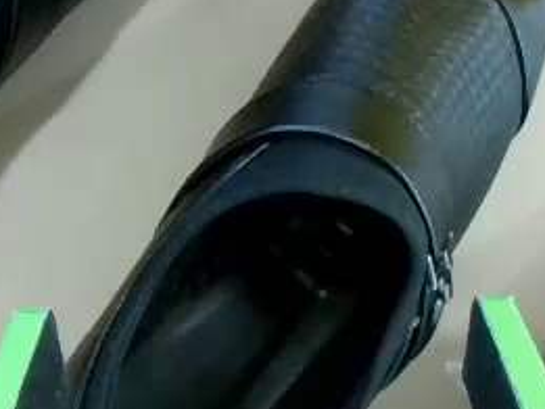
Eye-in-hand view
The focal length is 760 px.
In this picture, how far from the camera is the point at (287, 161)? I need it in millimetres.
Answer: 173 mm from the camera.
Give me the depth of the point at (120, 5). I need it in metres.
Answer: About 0.257 m.
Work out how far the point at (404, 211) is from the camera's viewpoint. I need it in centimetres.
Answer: Maybe 17.2 cm.
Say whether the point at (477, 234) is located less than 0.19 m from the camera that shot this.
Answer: no
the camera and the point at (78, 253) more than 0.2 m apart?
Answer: yes
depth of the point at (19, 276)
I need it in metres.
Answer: It's roughly 0.250 m from the lens.
